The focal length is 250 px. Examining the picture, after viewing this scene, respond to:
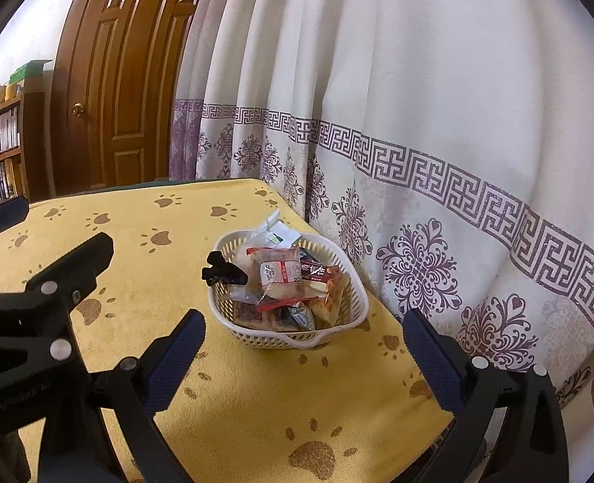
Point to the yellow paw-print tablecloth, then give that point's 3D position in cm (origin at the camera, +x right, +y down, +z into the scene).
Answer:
(245,401), at (-5.2, 15.6, 20.0)

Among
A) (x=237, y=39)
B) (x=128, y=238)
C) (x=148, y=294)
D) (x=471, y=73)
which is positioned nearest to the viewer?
(x=471, y=73)

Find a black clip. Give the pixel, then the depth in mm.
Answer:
[223, 273], 209 mm

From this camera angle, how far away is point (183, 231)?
1.335 ft

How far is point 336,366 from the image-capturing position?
251 millimetres

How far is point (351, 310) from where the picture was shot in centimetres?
26.4

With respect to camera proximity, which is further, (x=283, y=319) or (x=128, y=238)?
(x=128, y=238)

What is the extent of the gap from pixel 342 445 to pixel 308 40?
59.1cm

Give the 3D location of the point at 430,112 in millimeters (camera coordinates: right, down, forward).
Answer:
(154, -151, 226)

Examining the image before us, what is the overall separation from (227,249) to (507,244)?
32.3 centimetres

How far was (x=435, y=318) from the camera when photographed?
0.895 feet

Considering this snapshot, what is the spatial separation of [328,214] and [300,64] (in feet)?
0.988

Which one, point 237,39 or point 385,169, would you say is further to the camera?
point 237,39

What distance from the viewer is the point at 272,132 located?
1.959 ft

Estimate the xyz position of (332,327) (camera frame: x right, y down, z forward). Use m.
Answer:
(0.032, 0.078, 0.211)

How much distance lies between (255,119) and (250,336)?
0.619 m

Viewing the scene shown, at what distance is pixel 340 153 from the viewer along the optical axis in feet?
1.309

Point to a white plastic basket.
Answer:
[346, 323]

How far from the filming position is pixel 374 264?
0.328 metres

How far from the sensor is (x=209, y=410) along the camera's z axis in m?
0.182
